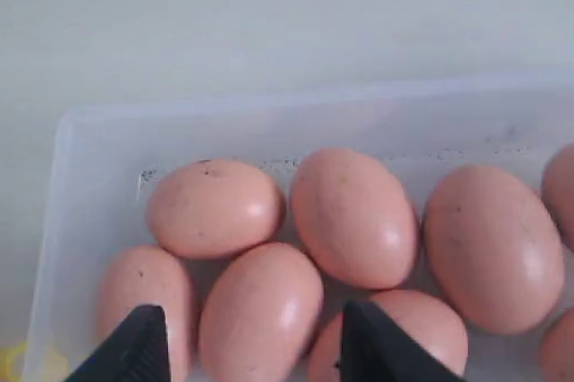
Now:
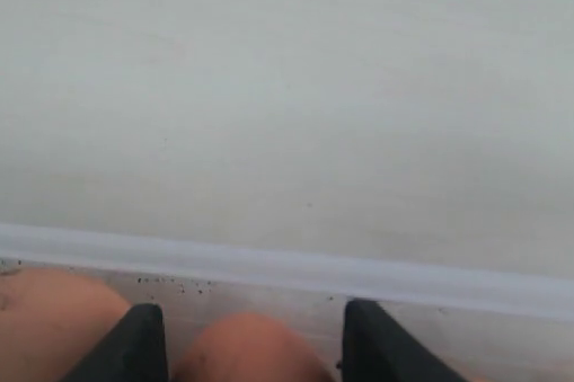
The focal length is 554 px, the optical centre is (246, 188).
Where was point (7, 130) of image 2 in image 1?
[168, 101]
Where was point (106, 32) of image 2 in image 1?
[223, 38]
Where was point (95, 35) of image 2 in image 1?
[217, 41]
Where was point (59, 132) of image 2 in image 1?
[199, 98]
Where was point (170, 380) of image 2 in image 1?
on the gripper
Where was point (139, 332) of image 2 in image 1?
on the gripper
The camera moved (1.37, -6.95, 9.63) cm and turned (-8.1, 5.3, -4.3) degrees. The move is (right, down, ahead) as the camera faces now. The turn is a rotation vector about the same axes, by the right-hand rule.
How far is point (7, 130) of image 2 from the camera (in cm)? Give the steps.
In image 1: (168, 101)
Lens distortion: small
Without the rotation = (168, 101) rotated by (8.1, -5.3, 4.3) degrees = (121, 8)
Shift in y = 8 - 130 = -122 px
Pixels from centre = 8 - 188 = -180 px
Depth = (focal length · move down - pixels from centre · move ahead) / shift = (554 · (-6.95) - (-180) · 9.63) / (-122) = (-3850.3 - (-1733.4)) / (-122) = -2116.9 / (-122) = 17.4 cm
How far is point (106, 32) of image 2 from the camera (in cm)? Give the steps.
In image 1: (223, 38)
Lens distortion: small
Without the rotation = (223, 38) rotated by (8.1, -5.3, 4.3) degrees = (184, -55)
Shift in y = -55 - 32 = -87 px
Pixels from centre = -55 - 188 = -243 px
Depth = (focal length · move down - pixels from centre · move ahead) / shift = (554 · (-6.95) - (-243) · 9.63) / (-87) = (-3850.3 - (-2340.09)) / (-87) = -1510.21 / (-87) = 17.4 cm
